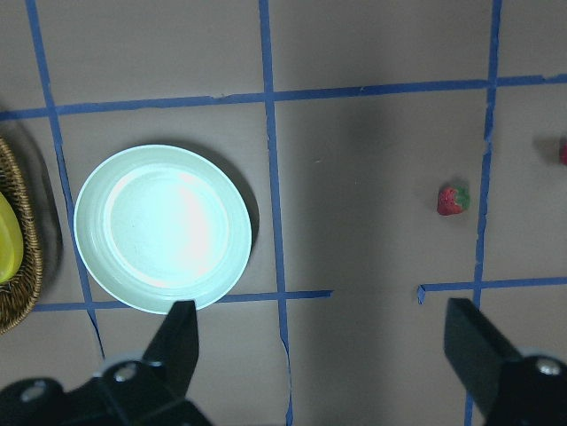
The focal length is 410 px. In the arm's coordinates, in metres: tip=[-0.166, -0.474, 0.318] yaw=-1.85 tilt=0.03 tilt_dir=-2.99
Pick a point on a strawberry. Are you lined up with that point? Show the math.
Strawberry: pixel (454, 200)
Spot straight below the gripper: (303, 179)
Error right in the picture ≈ 0.161 m
Error up in the picture ≈ -0.020 m
Picture right, in the arm's axes = (cos(yaw), sin(yaw)) = (cos(-1.85), sin(-1.85)) = (-0.276, -0.961)
Picture up, in the arm's axes = (-sin(yaw), cos(yaw)) = (0.961, -0.276)
Move = error right · picture right + error up · picture up = 0.161 · (-0.276, -0.961) + (-0.020) · (0.961, -0.276) = (-0.064, -0.149) m
Goal = tip + move = (-0.166, -0.474) + (-0.064, -0.149) = (-0.230, -0.623) m
Length of the move = √((-0.064)² + (-0.149)²) = 0.162 m
Lined up (within 0.02 m)? 0.162 ≥ 0.02, so no
